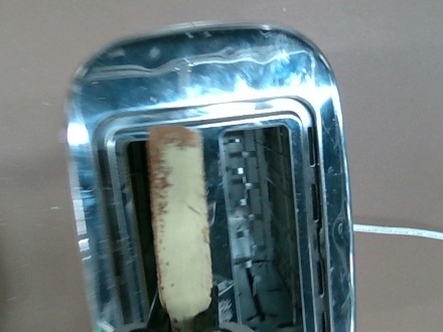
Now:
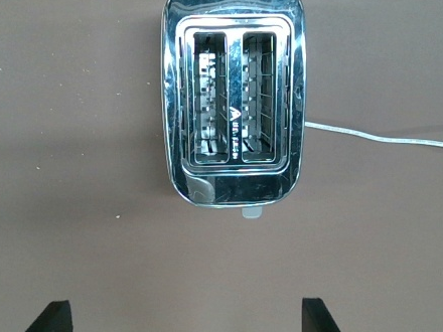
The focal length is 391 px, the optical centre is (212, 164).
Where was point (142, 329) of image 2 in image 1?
out of view
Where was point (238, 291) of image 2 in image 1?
out of view
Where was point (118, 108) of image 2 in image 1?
[57, 228]
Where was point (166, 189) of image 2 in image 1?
out of view
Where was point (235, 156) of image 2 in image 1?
out of view
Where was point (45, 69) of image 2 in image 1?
out of view
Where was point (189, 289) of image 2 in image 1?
out of view
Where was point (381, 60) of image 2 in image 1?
out of view
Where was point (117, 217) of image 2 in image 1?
out of view
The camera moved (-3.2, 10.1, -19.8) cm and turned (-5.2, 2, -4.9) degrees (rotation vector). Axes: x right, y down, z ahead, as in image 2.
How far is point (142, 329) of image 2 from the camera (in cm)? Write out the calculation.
Same point in image 1: out of view, so can't triangulate
Depth by eye: about 67.0 cm
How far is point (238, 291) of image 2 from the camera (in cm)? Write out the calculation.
Same point in image 1: out of view, so can't triangulate
Depth by eye: about 66.3 cm
